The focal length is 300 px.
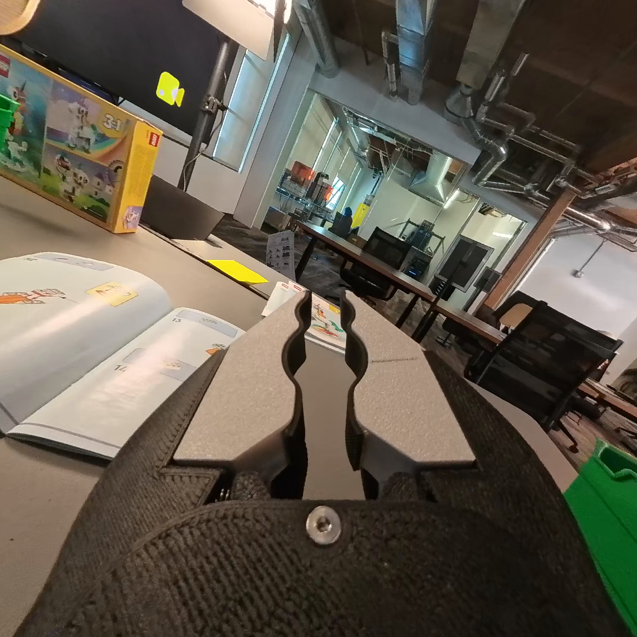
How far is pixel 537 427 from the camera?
0.498 meters

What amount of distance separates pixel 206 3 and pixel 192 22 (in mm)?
1491

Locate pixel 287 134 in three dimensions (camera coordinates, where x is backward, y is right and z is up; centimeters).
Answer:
(-490.0, -49.2, 301.1)

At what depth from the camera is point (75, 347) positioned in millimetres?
185

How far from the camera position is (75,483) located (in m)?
0.134

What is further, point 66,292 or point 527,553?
point 66,292

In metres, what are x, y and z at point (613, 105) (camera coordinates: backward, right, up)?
(-3.131, 3.203, 2.310)

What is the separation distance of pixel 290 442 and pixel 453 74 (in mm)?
5308

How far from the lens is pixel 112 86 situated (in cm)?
149.3

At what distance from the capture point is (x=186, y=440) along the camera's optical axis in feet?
0.227

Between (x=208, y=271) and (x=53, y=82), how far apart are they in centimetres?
26.6

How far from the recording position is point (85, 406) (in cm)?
16.2

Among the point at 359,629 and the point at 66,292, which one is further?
the point at 66,292

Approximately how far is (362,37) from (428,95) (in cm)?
119.2

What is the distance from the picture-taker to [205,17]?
0.616 m

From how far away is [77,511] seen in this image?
125 millimetres

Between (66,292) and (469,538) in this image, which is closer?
(469,538)

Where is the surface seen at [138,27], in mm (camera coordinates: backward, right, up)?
(-1450, -857, 1389)

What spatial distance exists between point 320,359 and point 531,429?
399 mm

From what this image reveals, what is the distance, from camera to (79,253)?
31.3 cm

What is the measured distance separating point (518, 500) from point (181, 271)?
40.7cm
